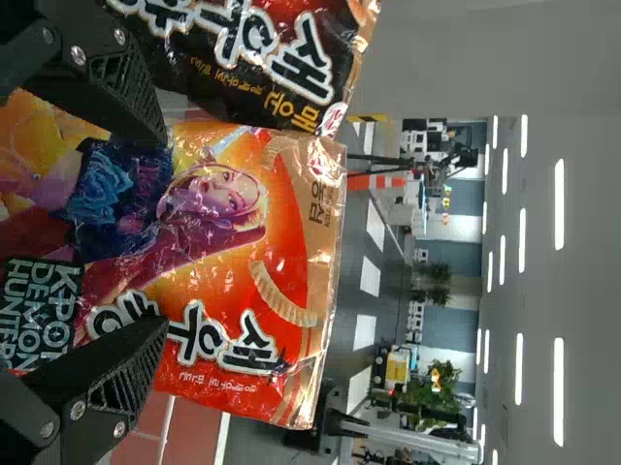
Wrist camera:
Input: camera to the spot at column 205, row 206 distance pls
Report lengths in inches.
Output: Approx. 7.5 inches.
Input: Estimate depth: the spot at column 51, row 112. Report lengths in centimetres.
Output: Approx. 17.8 centimetres.
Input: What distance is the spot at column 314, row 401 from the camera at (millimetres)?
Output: Approx. 209 millimetres.
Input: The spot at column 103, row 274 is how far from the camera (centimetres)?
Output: Approx. 17.2 centimetres.
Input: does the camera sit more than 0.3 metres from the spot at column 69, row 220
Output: No.
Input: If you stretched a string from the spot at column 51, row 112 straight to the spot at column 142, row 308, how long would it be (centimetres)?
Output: Approx. 10.2 centimetres.
